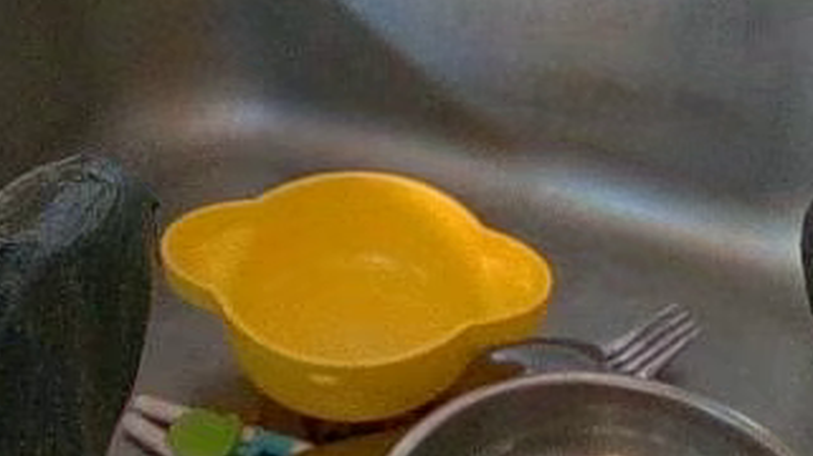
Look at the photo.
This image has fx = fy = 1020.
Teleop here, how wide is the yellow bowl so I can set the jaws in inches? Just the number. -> 4.5
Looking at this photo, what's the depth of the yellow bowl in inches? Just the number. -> 16.2
